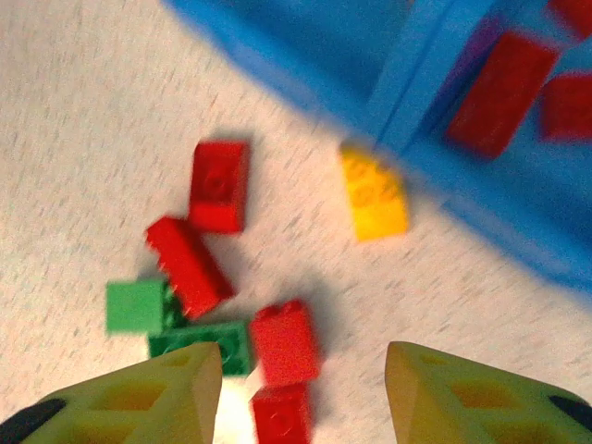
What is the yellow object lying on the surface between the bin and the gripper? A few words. A toy building brick
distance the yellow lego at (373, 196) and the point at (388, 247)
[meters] ~0.036 meters.
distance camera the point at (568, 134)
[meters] ~0.194 meters.
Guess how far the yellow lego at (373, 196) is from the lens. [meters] ~0.211 meters.
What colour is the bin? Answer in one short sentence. The bin is blue.
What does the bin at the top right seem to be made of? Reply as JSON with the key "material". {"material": "plastic"}
